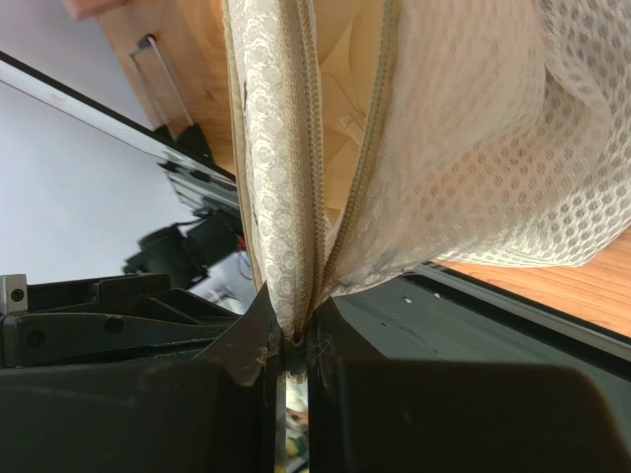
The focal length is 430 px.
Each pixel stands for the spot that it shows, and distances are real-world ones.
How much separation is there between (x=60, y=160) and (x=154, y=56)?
340 mm

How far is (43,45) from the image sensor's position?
663 mm

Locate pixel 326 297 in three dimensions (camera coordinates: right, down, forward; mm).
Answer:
(3, 15, 108)

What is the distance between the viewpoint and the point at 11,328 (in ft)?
0.594

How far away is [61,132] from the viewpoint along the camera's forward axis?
710 mm

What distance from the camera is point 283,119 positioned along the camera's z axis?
0.277 feet

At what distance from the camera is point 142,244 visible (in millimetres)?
535

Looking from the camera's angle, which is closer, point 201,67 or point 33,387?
point 33,387

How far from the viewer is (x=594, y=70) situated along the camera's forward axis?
131 millimetres

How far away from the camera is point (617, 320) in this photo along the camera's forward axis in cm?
18.8

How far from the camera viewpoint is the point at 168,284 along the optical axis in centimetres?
26.9

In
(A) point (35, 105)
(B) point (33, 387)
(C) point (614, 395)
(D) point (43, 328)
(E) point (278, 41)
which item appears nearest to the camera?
(B) point (33, 387)

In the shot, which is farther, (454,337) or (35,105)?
(35,105)

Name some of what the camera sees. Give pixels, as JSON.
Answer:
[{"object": "pale beige bra", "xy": [349, 89]}]

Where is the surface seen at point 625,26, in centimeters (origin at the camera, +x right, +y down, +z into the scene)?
(8.8, -6.0, 12.2)

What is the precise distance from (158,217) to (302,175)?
818 millimetres

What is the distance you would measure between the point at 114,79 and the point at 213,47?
1.531ft

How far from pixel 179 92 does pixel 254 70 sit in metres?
0.469
